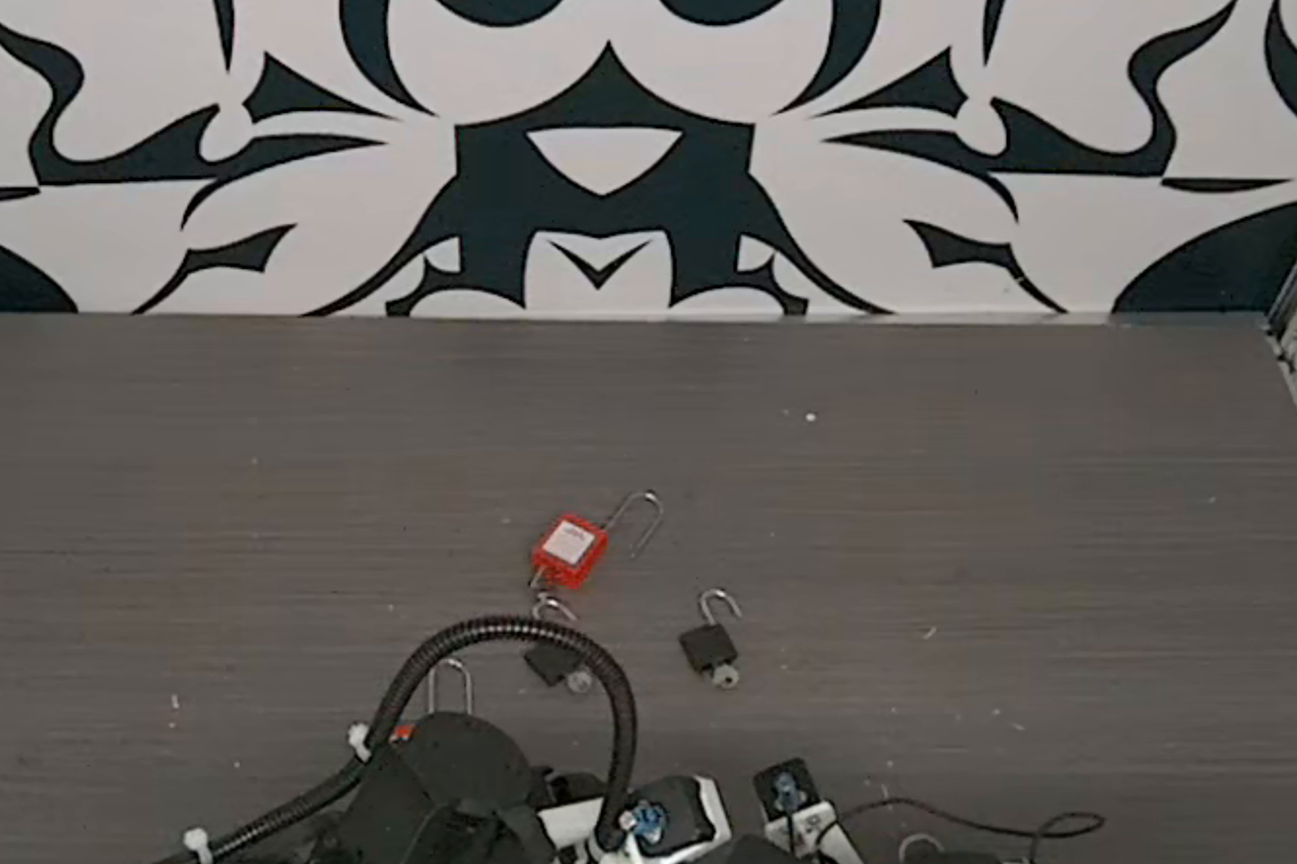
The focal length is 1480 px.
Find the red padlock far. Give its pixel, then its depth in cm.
(566, 550), 107.7 cm
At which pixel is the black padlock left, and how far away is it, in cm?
(558, 658), 103.3 cm
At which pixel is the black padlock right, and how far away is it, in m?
(710, 646), 1.044 m
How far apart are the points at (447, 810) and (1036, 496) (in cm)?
68.7
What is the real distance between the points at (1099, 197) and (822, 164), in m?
0.232
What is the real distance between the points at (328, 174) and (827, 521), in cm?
47.7
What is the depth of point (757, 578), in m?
1.065
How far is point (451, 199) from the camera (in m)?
1.193
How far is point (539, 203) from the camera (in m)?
1.188
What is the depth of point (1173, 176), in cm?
118.2
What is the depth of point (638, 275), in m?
1.258
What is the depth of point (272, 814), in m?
0.651
